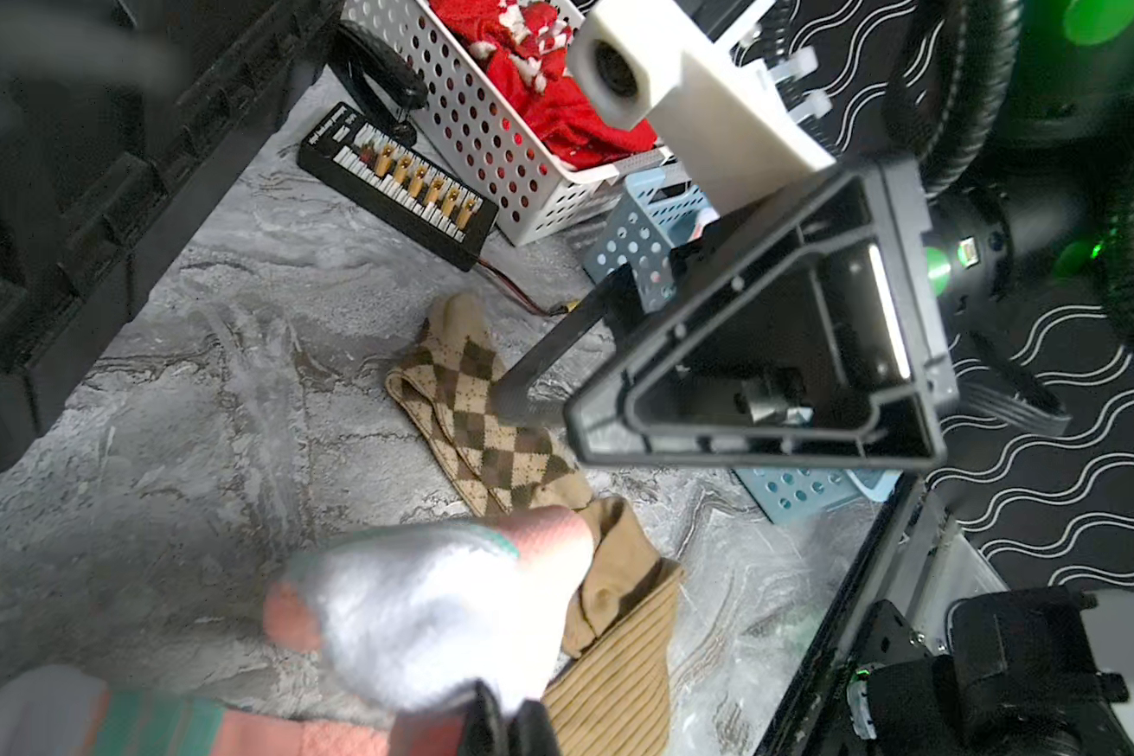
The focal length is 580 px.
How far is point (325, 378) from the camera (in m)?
0.34
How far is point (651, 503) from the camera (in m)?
0.42
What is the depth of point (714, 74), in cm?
15.1
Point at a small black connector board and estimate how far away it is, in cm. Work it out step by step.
Position in the image: (379, 172)
Endpoints: (314, 129), (484, 240)
Apparent span = √((484 − 314)² + (240 − 129)²) = 203 px
Real span ≈ 14.1 cm
Distance = focal length × real span / apparent span = 580 × 14.1 / 203 = 40.3 cm
